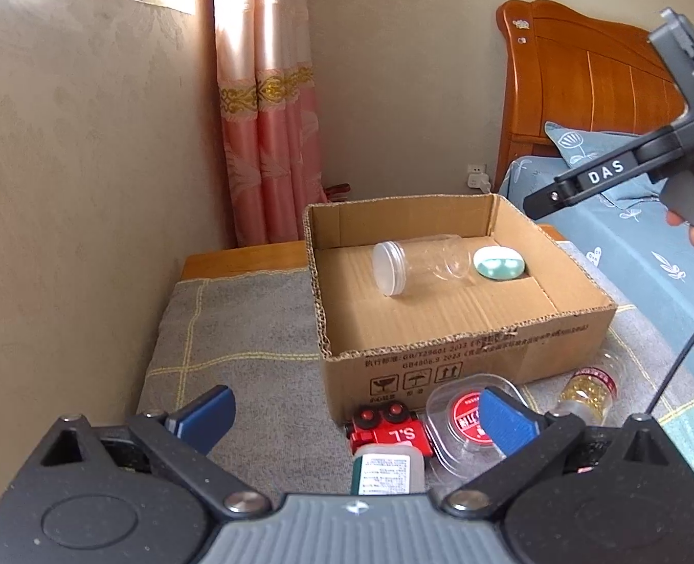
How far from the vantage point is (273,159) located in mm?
693

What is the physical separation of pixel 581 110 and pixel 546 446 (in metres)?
1.519

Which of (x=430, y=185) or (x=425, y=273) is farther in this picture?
(x=430, y=185)

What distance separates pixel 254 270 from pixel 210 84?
453 mm

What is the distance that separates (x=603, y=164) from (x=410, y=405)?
0.707 ft

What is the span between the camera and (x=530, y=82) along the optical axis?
1.093m

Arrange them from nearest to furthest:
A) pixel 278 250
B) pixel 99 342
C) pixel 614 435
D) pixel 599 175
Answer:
pixel 614 435
pixel 599 175
pixel 99 342
pixel 278 250

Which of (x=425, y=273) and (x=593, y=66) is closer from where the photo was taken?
(x=425, y=273)

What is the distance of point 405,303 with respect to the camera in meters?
0.367

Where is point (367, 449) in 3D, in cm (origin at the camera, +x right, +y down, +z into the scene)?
(1.2, 9.4, 20.2)

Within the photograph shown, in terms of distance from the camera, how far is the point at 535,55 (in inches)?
41.69

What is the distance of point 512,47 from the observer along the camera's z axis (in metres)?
1.055

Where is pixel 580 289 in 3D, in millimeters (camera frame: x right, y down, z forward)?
(222, 5, 315)

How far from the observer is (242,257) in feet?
1.584

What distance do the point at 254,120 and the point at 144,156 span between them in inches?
12.02

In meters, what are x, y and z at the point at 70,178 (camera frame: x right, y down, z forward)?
(-0.217, -0.084, 0.234)

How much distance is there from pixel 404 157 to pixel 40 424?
1.406 metres

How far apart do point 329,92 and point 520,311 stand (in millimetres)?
1132

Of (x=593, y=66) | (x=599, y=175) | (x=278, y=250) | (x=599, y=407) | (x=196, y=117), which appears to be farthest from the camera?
(x=593, y=66)

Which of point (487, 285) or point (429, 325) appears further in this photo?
point (487, 285)

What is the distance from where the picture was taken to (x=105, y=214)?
11.52 inches

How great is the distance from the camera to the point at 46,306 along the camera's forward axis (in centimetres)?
20.0

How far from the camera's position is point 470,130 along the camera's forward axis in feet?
4.413
